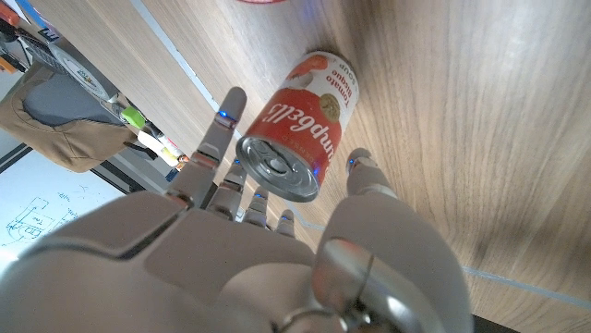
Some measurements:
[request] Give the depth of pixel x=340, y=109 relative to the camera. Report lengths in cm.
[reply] 15.2
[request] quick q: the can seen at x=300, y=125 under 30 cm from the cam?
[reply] Yes
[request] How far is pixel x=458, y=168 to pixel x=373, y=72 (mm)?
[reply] 122
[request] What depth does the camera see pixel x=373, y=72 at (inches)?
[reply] 6.6
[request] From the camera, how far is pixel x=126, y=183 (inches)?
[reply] 64.7
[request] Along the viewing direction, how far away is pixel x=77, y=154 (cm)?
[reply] 118.4
